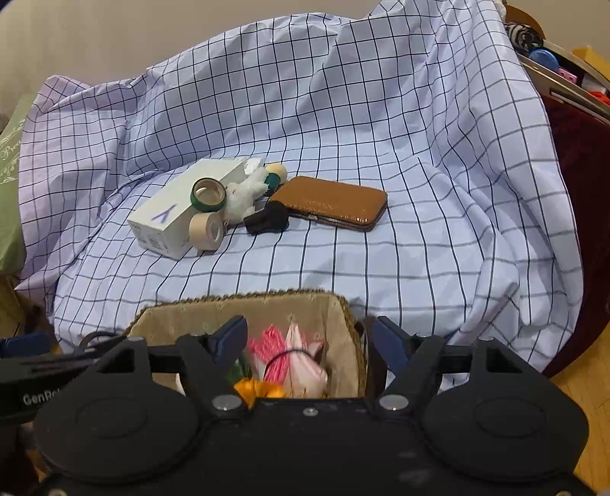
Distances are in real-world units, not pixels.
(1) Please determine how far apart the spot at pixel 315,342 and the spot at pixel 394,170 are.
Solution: 302 mm
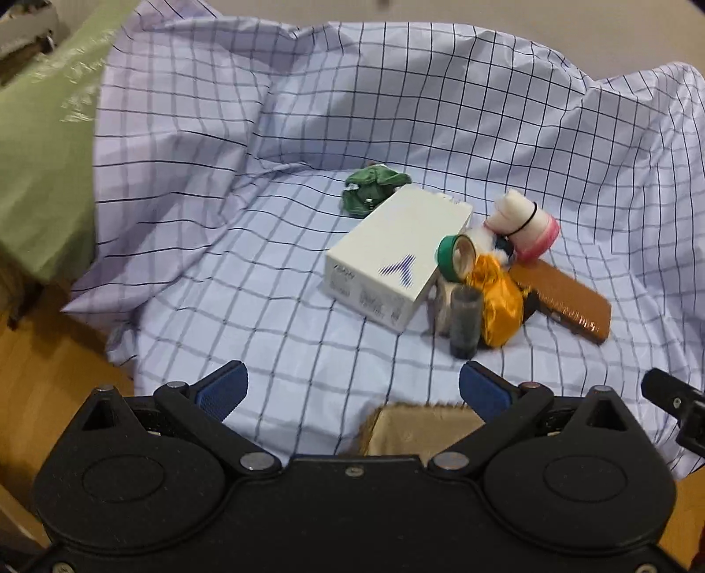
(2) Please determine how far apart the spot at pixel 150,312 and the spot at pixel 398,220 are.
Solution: 287 mm
